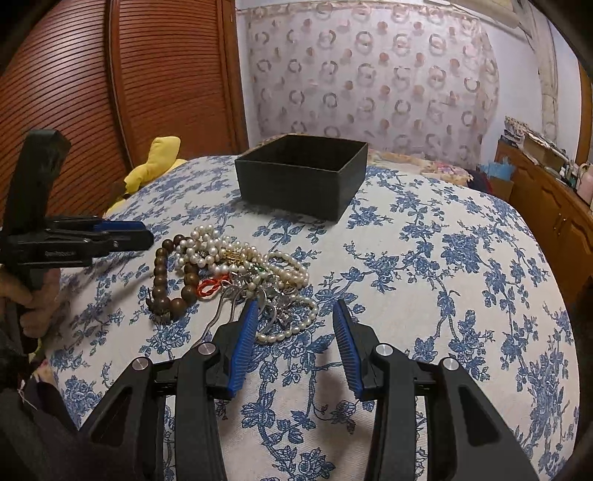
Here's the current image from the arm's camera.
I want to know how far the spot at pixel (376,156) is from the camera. 117.7 centimetres.
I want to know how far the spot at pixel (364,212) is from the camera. 25.0 centimetres.
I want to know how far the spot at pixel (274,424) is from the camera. 9.9 centimetres.
